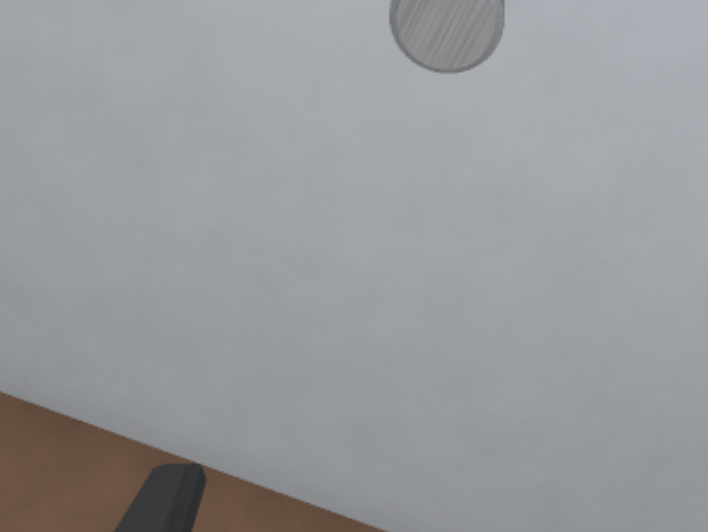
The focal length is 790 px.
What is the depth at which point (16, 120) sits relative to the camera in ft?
1.957

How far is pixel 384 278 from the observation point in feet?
2.091

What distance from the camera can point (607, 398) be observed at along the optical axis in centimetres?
68.6

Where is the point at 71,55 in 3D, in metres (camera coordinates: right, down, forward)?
(-0.186, -0.140, 0.555)

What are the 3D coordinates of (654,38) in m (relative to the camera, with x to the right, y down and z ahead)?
(0.188, -0.143, 0.475)

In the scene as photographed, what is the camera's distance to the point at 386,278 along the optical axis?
0.637m

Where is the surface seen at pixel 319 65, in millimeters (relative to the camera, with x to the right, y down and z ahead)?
(-22, -132, 528)

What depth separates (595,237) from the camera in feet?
1.899

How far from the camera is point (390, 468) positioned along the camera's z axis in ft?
2.605

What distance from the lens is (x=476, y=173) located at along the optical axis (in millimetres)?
560

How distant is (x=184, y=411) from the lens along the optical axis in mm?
782

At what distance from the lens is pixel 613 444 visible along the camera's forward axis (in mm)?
724
